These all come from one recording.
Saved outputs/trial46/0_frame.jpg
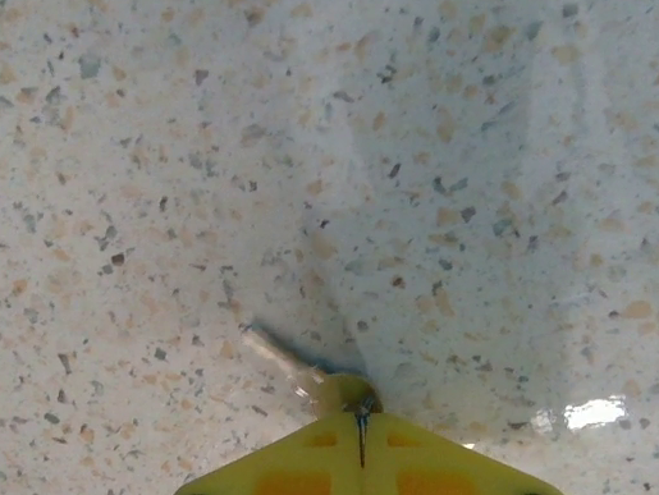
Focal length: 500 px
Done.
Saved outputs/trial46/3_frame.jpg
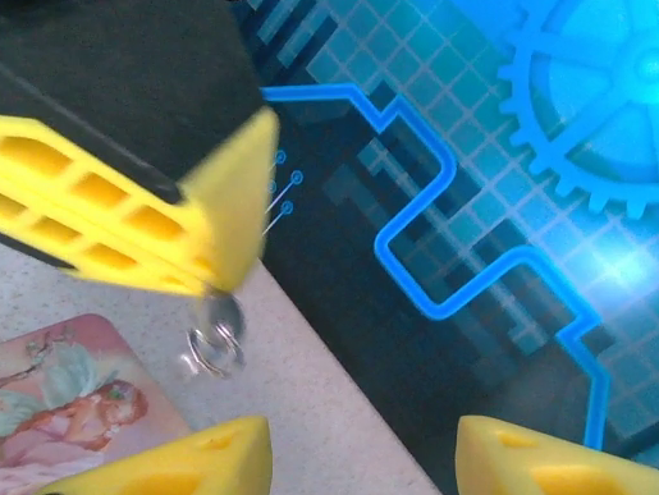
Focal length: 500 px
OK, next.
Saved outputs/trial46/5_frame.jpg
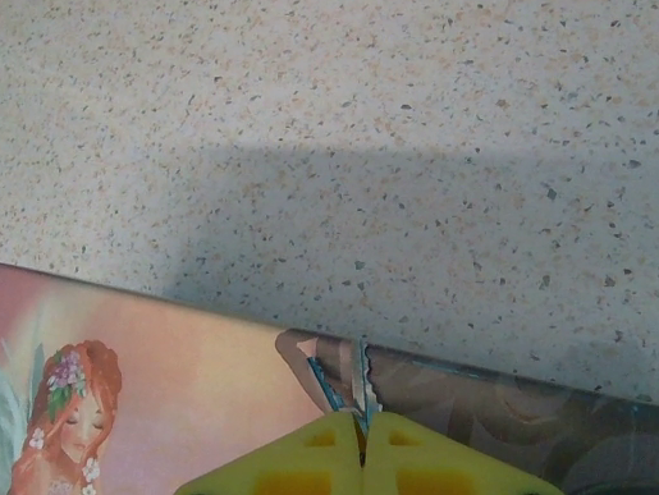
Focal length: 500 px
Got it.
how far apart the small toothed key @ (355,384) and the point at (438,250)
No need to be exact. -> Measured in 3D, the distance from the small toothed key @ (355,384) to the point at (438,250) is 4 inches.
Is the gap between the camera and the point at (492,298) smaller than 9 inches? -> Yep
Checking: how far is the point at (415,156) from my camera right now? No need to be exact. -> The point at (415,156) sits 8 inches from the camera.
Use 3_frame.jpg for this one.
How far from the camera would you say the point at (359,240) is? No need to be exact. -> The camera's distance to the point at (359,240) comes out to 25 inches.
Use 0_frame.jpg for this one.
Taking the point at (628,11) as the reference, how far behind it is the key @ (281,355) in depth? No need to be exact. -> The depth of the key @ (281,355) exceeds that of the point at (628,11) by 1 inch.
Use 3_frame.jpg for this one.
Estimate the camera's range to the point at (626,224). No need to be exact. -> The scene depth at the point at (626,224) is 19 inches.
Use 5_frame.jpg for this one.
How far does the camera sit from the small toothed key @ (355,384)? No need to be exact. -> Seen from the camera, the small toothed key @ (355,384) lies at a depth of 4 inches.
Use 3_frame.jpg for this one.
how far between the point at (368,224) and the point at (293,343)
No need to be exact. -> The distance separating the point at (368,224) and the point at (293,343) is roughly 7 inches.
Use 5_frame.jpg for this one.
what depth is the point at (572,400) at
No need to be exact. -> The point at (572,400) lies at roughly 3 inches from the camera.
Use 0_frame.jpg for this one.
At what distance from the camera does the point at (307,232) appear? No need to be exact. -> The range from the camera to the point at (307,232) is 3 inches.
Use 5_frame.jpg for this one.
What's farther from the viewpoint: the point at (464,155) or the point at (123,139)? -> As for the point at (464,155) and the point at (123,139), the farther away is the point at (123,139).
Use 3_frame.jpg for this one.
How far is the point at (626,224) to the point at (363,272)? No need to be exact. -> The actual distance between the point at (626,224) and the point at (363,272) is close to 12 inches.
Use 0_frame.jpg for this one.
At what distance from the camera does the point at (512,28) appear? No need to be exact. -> Seen from the camera, the point at (512,28) lies at a depth of 3 inches.
